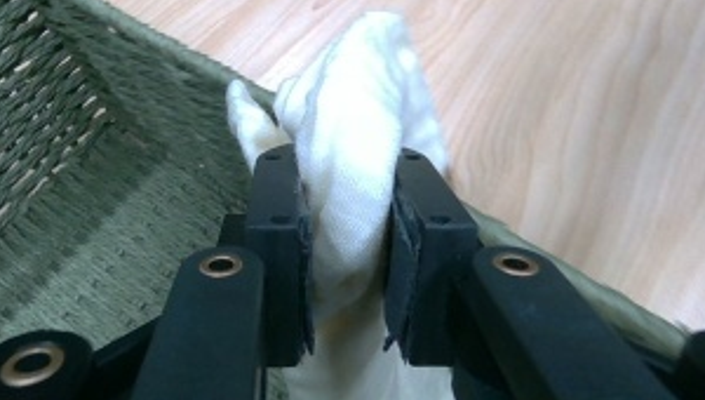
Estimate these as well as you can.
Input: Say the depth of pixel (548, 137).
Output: 0.296m
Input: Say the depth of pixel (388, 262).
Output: 0.097m
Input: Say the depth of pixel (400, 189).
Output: 0.095m
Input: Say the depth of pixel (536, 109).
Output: 0.305m
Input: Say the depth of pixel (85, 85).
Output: 0.243m
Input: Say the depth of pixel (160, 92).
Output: 0.195m
